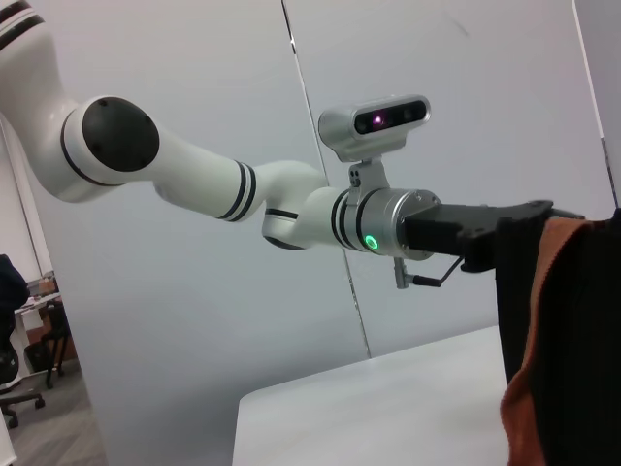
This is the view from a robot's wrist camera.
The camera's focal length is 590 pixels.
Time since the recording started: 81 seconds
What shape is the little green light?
It is a small ring.

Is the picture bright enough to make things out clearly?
Yes, the scene is evenly lit and the main things are easy to make out.

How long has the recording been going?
81 seconds

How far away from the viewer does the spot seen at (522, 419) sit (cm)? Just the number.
36.4

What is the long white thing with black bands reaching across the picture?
It is a robot arm.

